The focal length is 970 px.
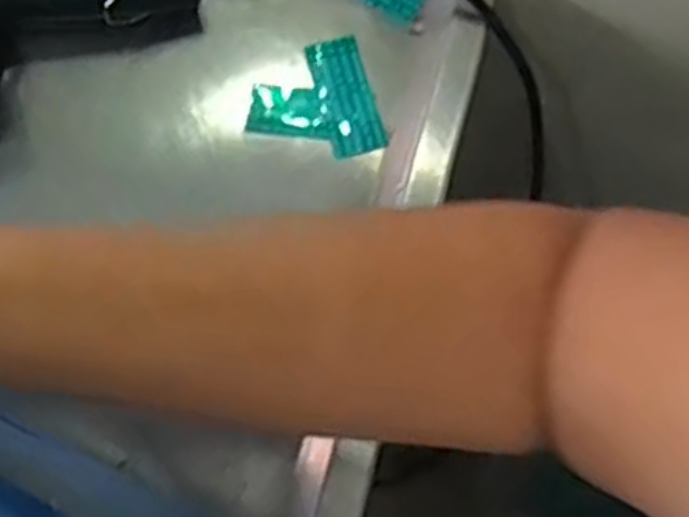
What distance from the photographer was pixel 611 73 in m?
0.59

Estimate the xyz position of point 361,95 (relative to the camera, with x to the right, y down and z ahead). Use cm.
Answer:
(0.9, -8.6, 50.8)

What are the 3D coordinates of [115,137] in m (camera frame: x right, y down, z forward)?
(-0.121, -0.064, 0.508)

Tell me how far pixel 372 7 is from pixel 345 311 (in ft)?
0.91

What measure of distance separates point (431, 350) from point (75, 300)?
0.360ft

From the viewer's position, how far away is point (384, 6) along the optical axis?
531mm

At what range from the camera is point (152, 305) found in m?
0.28

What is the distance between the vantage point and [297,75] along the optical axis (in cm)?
52.9

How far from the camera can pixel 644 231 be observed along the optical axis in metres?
0.32

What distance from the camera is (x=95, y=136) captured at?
0.51 meters

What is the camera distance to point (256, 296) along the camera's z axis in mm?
297

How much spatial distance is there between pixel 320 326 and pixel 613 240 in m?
0.10

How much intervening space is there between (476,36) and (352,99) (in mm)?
74

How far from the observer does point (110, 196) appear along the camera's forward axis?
0.52 m

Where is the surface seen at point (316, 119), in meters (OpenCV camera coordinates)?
(-0.015, -0.073, 0.503)

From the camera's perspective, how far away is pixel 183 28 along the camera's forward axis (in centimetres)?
52.2

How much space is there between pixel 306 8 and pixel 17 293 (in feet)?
1.02

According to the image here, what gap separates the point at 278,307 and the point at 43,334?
6.9 centimetres
